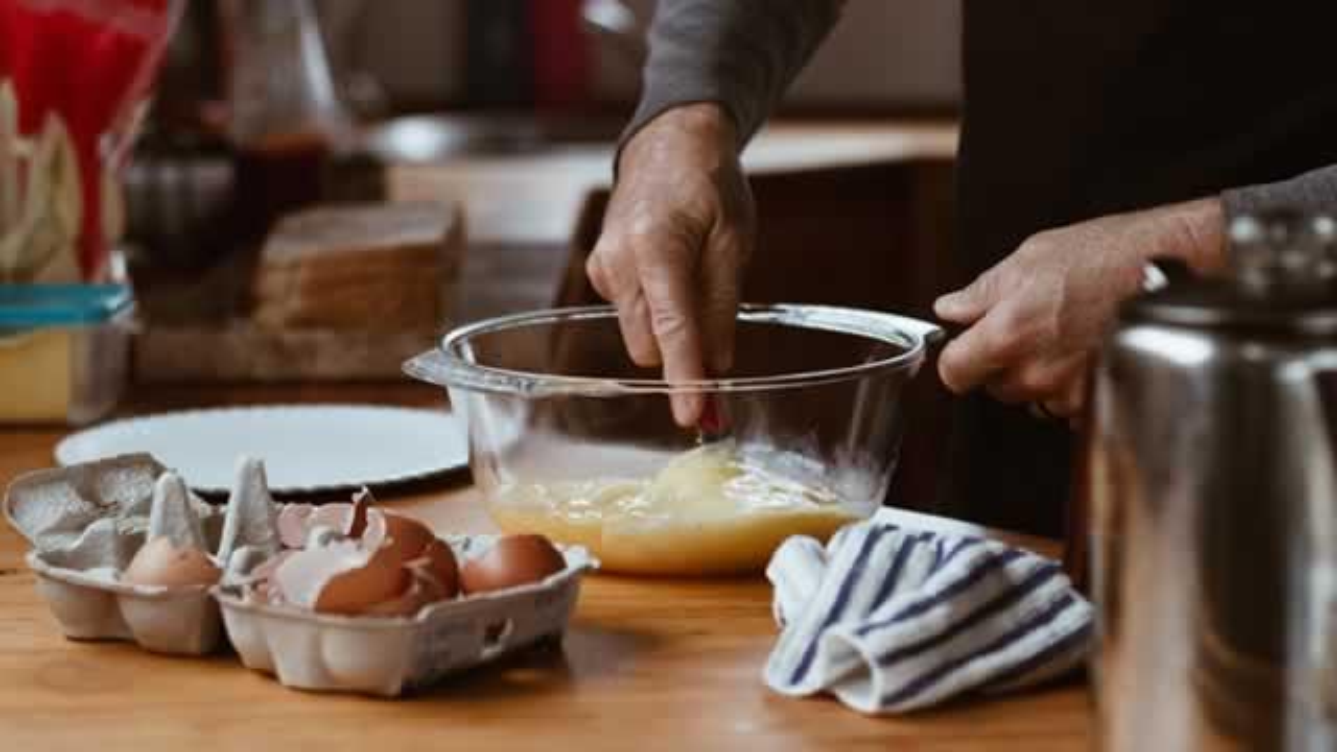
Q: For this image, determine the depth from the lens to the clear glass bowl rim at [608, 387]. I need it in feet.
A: 6.2 feet
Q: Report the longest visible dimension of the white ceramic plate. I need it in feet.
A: 0.8 feet
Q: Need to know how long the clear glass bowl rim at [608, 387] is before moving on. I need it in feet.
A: 0.9 feet
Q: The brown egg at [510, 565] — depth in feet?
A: 5.6 feet
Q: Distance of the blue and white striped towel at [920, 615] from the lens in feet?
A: 5.5 feet
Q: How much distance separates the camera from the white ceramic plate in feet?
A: 7.5 feet
